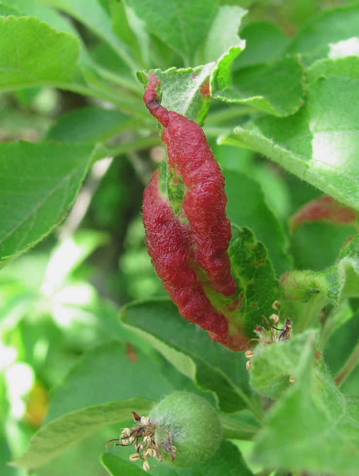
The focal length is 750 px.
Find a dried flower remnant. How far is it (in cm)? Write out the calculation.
Position in the image: (143, 441)
Edges: (122, 428), (173, 460)
Size in pixels = √((173 - 122)² + (460 - 428)²) = 60 px
Physical size ≈ 1.2 cm
Distance = focal length × physical size / size in pixels = 750 × 1.2 / 60 = 15.0 cm
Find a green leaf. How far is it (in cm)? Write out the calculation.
Position in the image: (77, 429)
Edges: (10, 463), (150, 400)
Size in pixels = √((150 - 10)² + (463 - 400)²) = 154 px
Physical size ≈ 3.3 cm
Distance = focal length × physical size / size in pixels = 750 × 3.3 / 154 = 16.1 cm
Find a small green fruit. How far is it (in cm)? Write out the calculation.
Position in the image: (186, 428)
Edges: (170, 393), (200, 462)
Size in pixels = √((200 - 170)² + (462 - 393)²) = 75 px
Physical size ≈ 1.5 cm
Distance = focal length × physical size / size in pixels = 750 × 1.5 / 75 = 15.0 cm
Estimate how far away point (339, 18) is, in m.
0.21
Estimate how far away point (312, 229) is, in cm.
20.5
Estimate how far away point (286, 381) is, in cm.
13.9
